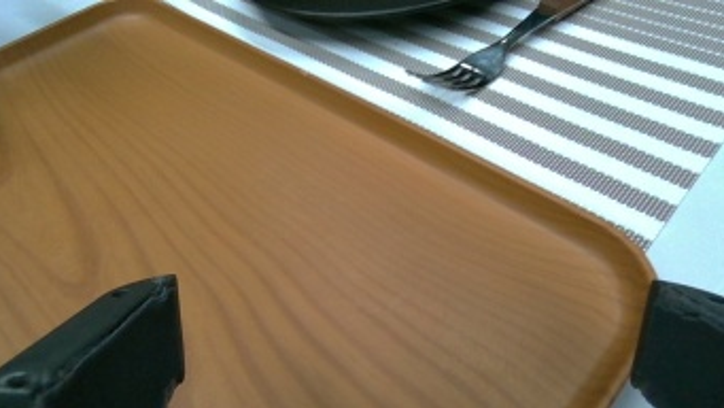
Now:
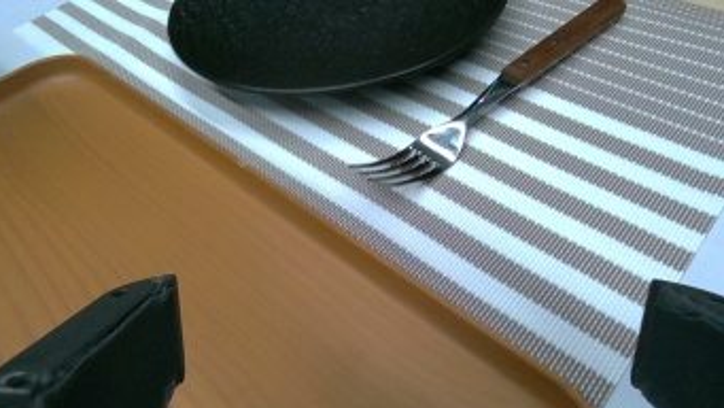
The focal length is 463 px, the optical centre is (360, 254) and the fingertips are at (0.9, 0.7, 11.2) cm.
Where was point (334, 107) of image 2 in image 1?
[381, 38]
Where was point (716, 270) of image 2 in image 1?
out of view
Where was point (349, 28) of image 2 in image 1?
out of view
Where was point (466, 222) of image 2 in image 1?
[509, 123]
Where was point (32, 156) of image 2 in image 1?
[105, 78]
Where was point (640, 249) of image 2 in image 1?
[670, 142]
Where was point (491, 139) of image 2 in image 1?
[528, 61]
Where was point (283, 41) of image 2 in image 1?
out of view
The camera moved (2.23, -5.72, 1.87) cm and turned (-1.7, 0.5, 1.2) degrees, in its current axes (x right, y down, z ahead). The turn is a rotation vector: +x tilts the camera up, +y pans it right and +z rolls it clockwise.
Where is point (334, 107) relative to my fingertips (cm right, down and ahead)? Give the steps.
Same point in image 1: (381, 38)
Lens distortion: small
With the camera's turn undone = (381, 38) rotated by (1.7, -0.5, -1.2) degrees = (372, 21)
Disparity in y = 21 − 107 = -86 px
Pixels from centre = 21 − 254 = -233 px
Depth = (focal length × move down − pixels from centre × move ahead) ÷ disparity = (463 × (-5.72) − (-233) × 1.87) ÷ (-86) = (-2648.36 − (-435.71)) ÷ (-86) = -2212.65 ÷ (-86) = 25.7 cm
Right of the camera = (x − centre x) × depth ÷ focal length = (334 − 360) × 25.7 ÷ 463 = -1.4 cm
Down from the camera = (y − centre y) × depth ÷ focal length = (107 − 254) × 25.7 ÷ 463 = -8.2 cm
From the fingertips = (right, down, depth) − fingertips = (-1.4, -8.2, 25.7) − (0.9, 0.7, 11.2) = (-2.3, -8.9, 14.5) cm
Would the fingertips close on that exact spot? no
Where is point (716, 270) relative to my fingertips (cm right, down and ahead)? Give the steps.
Same point in image 1: out of view, so can't triangulate
Estimated depth ≈ 17.6 cm
Right of the camera ≈ 13.7 cm
Down from the camera ≈ 0.6 cm
From the fingertips = (right, down, depth) − fingertips = (13.7, 0.6, 17.6) − (0.9, 0.7, 11.2) = (12.8, -0.1, 6.4) cm
Would the fingertips close on that exact spot? no
